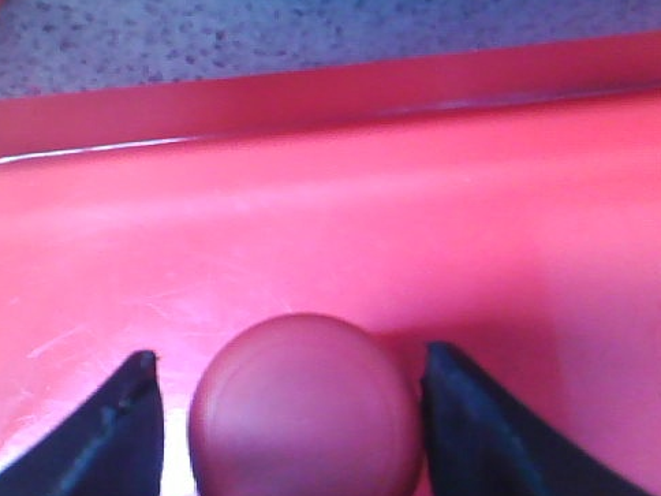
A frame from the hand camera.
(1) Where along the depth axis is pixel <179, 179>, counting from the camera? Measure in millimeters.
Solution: 196 millimeters
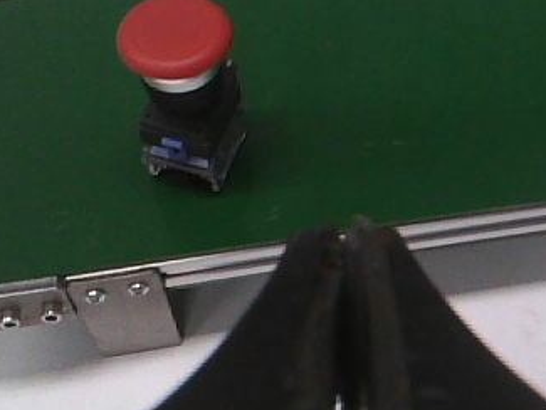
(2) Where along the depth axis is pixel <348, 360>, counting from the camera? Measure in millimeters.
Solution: 109 millimeters
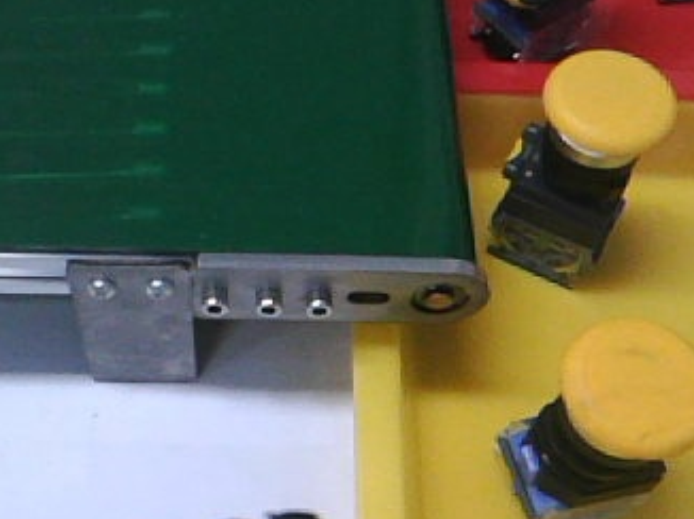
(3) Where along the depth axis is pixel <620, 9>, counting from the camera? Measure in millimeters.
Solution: 441 millimeters
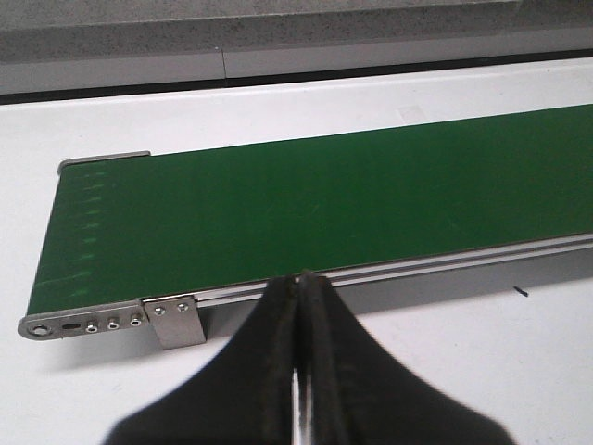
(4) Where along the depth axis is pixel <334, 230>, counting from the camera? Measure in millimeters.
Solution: 355 millimeters
